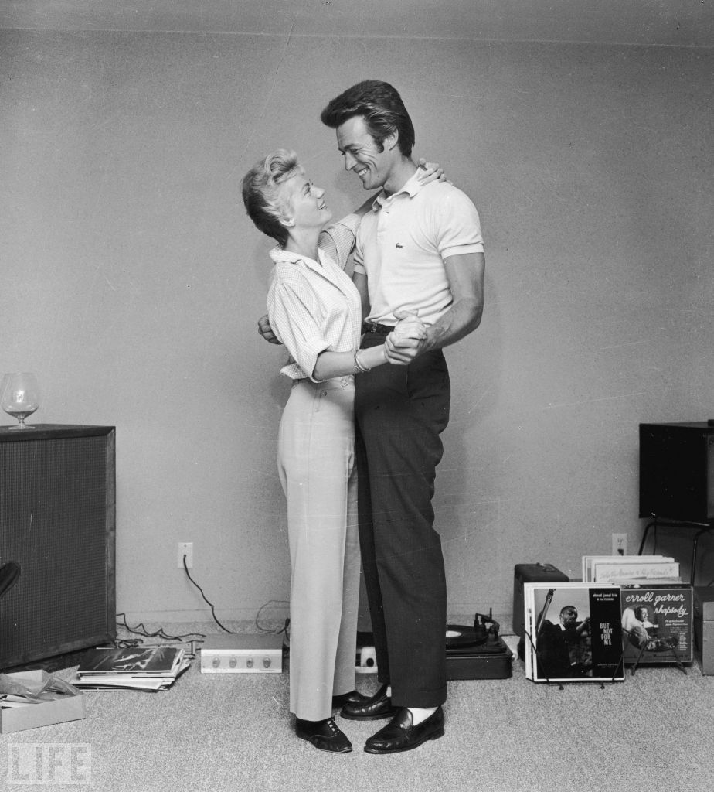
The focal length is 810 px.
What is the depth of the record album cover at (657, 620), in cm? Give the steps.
Edge pixels: (657, 585), (657, 665)
Physical size ≈ 27.4 cm
Size in pixels = 665 - 585 = 80 px
Depth = focal length × physical size / size in pixels = 810 × 27.4 / 80 = 277.4 cm
